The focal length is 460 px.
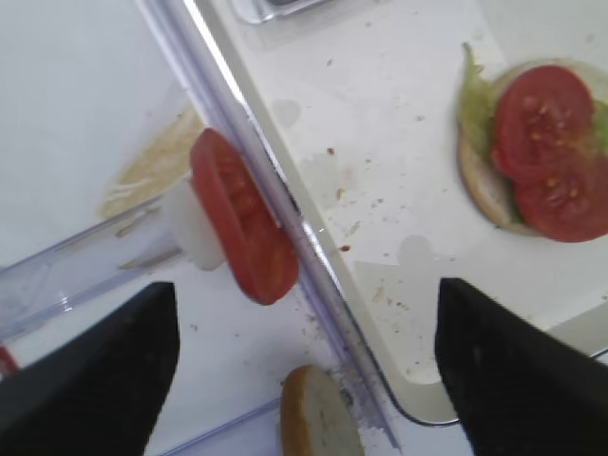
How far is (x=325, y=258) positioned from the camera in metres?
0.257

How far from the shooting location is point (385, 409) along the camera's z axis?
0.906 ft

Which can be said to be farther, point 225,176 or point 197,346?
point 197,346

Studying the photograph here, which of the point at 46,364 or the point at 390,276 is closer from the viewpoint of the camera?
the point at 46,364

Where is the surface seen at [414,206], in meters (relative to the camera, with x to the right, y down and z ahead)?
(0.060, 0.000, 0.256)

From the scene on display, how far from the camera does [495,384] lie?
3.49 inches

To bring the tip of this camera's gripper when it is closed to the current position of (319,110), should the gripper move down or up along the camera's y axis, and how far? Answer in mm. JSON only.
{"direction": "up", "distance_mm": 78}

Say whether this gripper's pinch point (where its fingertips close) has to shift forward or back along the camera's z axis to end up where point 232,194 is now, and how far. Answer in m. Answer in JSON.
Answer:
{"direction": "forward", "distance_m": 0.074}

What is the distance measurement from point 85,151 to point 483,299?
0.684 feet

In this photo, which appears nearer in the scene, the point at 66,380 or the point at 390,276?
the point at 66,380

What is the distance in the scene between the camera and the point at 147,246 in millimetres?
250

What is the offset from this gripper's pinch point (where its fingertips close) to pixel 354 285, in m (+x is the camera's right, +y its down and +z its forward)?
(0.027, 0.017, 0.141)

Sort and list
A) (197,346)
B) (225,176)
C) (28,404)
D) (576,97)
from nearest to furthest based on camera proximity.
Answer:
(28,404) → (225,176) → (576,97) → (197,346)

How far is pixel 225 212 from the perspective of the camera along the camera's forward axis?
192 millimetres

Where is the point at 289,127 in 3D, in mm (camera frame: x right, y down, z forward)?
(-8, -41, 243)

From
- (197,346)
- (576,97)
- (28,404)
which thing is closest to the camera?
(28,404)

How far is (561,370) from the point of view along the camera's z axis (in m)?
0.075

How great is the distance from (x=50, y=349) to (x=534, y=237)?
0.891ft

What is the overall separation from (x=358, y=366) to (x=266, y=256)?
0.106 metres

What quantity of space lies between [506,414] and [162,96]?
0.208m

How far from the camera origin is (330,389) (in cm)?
24.9

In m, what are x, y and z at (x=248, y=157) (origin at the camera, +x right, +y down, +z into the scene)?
(-0.030, -0.026, 0.243)

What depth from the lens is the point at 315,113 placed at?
0.243 meters

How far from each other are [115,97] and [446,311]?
0.640 feet

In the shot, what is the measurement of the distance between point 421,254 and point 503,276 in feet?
0.165

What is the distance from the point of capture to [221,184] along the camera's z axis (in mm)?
191

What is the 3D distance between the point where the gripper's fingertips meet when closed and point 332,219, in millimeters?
135
